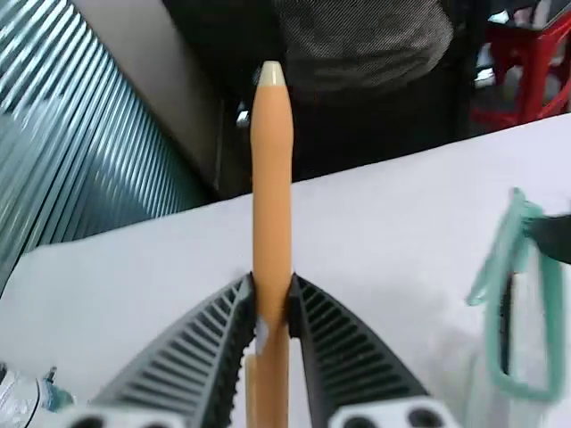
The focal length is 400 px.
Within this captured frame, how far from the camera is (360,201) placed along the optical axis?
0.536m

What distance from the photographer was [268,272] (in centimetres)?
12.8

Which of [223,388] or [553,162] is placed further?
[553,162]

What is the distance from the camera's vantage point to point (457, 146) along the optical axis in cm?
53.5

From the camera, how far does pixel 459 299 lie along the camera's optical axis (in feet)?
1.352

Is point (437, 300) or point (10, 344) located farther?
point (10, 344)

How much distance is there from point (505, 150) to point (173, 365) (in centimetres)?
52.2

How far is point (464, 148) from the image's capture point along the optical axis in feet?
1.733

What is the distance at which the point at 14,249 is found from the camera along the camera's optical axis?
741 millimetres

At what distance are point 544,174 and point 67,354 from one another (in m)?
0.650

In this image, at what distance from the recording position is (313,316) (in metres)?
0.112

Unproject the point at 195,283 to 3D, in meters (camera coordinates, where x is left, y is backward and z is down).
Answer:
(0.125, -0.551, 0.093)

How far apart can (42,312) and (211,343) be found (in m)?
0.647

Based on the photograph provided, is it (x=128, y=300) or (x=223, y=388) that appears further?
(x=128, y=300)

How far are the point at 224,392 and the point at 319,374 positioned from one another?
2.3cm

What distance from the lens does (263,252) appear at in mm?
127

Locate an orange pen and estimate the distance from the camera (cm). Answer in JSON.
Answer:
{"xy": [272, 168], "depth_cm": 12.3}

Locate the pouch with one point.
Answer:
(512, 303)

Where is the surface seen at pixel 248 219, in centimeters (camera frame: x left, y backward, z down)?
(5.7, -58.8, 0.7)
